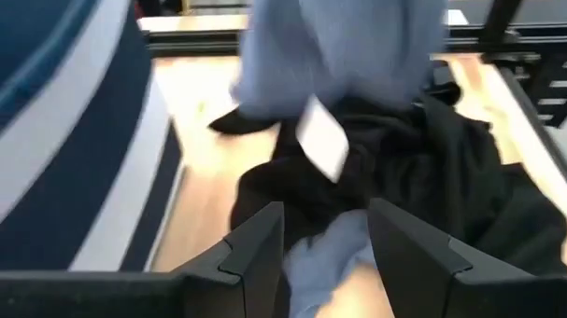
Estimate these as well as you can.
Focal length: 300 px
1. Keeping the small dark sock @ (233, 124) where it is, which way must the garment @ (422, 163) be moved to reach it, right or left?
Left
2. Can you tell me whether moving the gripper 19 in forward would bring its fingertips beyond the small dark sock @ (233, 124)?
Yes
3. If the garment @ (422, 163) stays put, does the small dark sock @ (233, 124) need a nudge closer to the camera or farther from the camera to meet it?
Closer
